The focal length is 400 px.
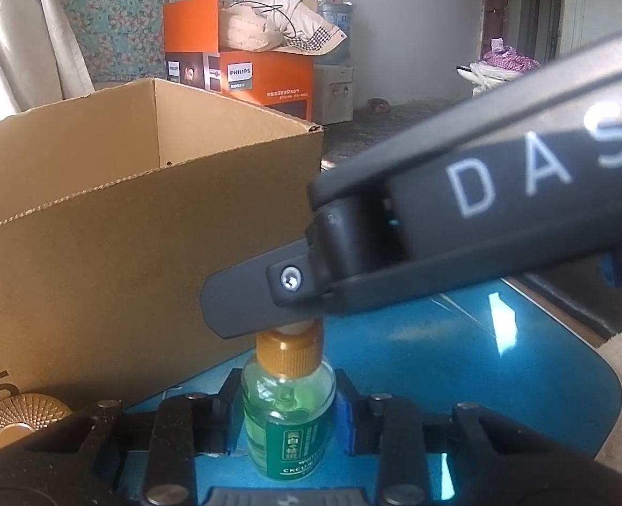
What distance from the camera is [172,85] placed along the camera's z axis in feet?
0.92

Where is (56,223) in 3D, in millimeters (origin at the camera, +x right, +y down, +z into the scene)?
(-84, -11, 114)

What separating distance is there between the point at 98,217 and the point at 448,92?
3.73 meters

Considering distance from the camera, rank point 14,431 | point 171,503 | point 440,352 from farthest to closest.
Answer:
point 440,352 → point 14,431 → point 171,503

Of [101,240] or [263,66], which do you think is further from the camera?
[263,66]

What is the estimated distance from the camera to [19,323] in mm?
118

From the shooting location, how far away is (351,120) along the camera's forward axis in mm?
2491

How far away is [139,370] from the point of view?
0.17 m

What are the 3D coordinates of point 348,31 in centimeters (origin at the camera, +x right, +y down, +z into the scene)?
(23.5, -132.5, 215.2)

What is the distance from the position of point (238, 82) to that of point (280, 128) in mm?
1277

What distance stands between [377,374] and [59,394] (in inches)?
6.28

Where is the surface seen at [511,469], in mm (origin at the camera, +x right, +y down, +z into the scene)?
(39, 40, 61)

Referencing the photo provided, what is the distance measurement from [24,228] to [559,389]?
0.27 meters

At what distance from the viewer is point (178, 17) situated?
1.32 metres

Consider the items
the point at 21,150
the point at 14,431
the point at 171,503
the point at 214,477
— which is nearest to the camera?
the point at 171,503

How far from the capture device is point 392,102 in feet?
9.54

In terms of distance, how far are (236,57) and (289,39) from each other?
23.6cm

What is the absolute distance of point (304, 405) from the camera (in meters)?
0.12

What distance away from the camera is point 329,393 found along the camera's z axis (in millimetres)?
120

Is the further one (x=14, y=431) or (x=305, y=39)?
(x=305, y=39)

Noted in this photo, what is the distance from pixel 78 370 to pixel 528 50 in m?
5.01

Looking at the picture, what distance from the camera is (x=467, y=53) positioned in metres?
3.22

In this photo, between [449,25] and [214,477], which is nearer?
[214,477]
